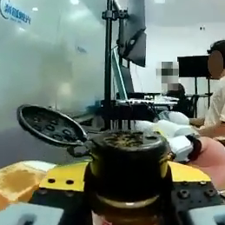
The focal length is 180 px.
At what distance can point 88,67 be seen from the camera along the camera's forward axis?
1.711 metres

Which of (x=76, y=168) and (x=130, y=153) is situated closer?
(x=130, y=153)

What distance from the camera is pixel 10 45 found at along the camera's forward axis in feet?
2.318

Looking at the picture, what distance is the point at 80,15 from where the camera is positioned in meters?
1.412

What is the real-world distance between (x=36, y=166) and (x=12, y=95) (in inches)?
21.60

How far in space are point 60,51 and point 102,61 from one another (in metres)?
0.973

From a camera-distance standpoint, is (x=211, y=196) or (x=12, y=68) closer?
(x=211, y=196)

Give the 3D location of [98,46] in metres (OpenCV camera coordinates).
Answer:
(-0.159, -0.726, 1.937)

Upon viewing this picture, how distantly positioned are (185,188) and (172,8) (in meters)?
3.081

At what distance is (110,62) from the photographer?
3.185 ft

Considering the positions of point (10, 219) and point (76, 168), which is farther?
point (76, 168)

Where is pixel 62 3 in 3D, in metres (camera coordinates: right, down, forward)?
(-0.363, -0.751, 1.098)

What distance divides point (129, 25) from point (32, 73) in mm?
580

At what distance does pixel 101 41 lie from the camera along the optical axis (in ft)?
6.578

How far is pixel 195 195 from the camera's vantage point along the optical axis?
72 millimetres

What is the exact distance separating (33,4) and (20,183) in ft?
3.106

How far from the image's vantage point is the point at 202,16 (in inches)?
102.45

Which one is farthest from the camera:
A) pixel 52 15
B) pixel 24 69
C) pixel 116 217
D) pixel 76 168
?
pixel 52 15

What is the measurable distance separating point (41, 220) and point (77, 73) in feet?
4.885

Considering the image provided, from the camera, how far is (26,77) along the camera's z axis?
86.0 cm

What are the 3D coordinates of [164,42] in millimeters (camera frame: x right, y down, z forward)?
(983, -1308, 3174)

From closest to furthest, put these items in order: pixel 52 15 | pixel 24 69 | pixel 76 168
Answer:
1. pixel 76 168
2. pixel 24 69
3. pixel 52 15

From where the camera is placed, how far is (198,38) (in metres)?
2.918
